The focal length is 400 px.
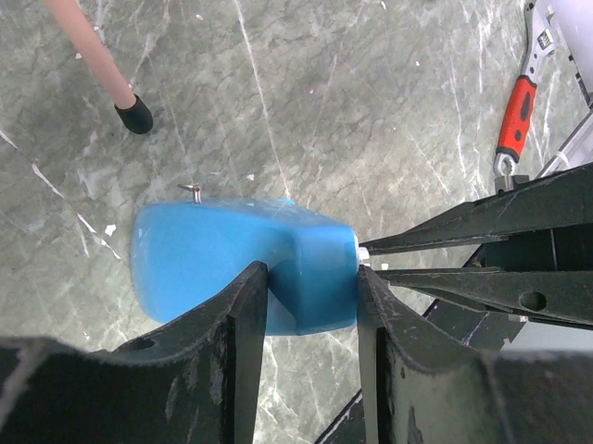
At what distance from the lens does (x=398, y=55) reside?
40.4 centimetres

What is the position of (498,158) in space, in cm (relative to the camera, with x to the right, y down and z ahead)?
(24.0, -7.6, 45.6)

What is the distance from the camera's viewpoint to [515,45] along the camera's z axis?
1.579 feet

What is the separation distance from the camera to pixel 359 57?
1.259 feet

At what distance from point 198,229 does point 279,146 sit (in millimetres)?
173

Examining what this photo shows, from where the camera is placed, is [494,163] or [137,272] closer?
[137,272]

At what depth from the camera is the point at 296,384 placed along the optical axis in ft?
1.17

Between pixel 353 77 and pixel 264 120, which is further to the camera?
pixel 353 77

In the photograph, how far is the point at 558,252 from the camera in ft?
0.54

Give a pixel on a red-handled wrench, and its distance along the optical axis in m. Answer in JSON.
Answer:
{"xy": [517, 111], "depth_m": 0.460}

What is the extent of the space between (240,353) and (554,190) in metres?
0.13

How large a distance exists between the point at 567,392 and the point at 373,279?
0.303ft

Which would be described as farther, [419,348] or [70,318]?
[70,318]

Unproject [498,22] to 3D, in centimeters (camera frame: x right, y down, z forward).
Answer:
(24.8, -24.5, 46.8)

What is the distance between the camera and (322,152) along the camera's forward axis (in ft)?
1.20

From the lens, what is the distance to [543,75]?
1.657 ft

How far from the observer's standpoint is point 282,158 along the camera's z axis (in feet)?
1.15

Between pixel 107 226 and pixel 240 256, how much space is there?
6.71 inches
